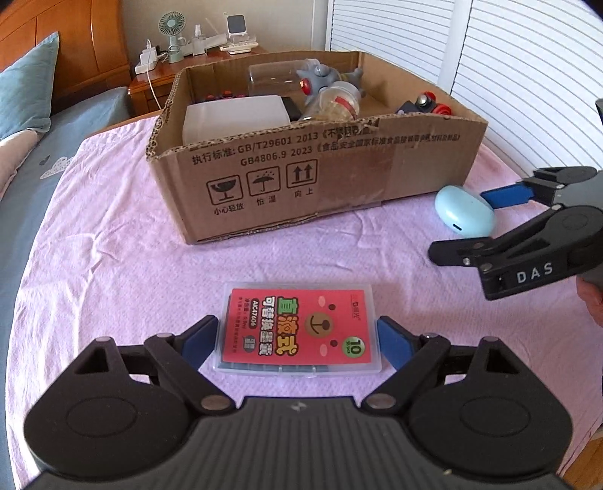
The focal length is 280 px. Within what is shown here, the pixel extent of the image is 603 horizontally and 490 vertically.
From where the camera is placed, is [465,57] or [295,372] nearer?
[295,372]

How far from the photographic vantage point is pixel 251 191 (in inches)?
6.73

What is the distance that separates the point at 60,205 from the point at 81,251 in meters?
0.100

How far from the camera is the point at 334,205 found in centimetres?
20.2

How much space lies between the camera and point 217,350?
139 millimetres

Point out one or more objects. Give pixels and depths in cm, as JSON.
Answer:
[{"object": "pink cloth", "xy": [113, 241], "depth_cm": 19.6}, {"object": "cardboard box", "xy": [309, 177], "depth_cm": 17.6}]

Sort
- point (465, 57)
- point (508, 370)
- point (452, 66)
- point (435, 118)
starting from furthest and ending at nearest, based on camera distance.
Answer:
point (452, 66), point (465, 57), point (435, 118), point (508, 370)

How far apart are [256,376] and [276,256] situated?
0.270ft

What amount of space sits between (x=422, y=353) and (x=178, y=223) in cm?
15.7

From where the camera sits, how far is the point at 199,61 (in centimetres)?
74.8

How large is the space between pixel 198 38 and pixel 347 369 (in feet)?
3.680

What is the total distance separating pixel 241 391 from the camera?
0.134 m

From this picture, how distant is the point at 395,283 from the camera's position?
0.583 ft

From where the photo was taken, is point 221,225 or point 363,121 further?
point 221,225

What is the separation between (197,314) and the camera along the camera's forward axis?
163mm

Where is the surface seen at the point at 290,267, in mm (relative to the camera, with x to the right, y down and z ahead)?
(-5, 9, 185)

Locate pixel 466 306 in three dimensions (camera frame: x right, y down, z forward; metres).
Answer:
(0.116, 0.036, 0.166)

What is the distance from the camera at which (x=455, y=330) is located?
0.155 m
